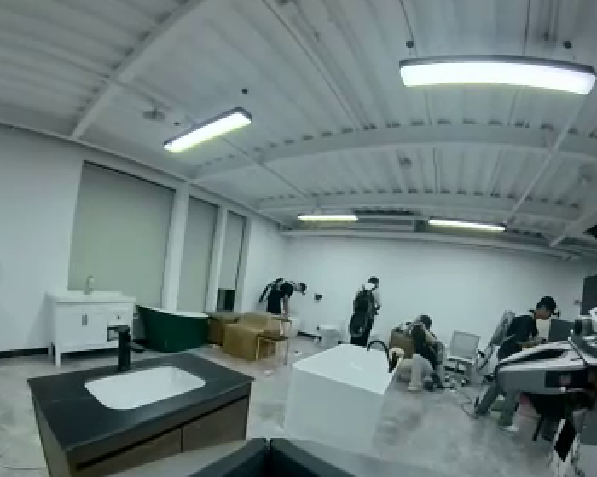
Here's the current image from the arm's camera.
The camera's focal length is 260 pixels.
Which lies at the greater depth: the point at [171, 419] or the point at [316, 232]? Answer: the point at [316, 232]
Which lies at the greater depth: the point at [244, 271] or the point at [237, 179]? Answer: the point at [244, 271]
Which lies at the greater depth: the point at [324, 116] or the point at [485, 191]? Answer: the point at [485, 191]
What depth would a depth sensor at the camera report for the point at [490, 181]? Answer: 10.3ft
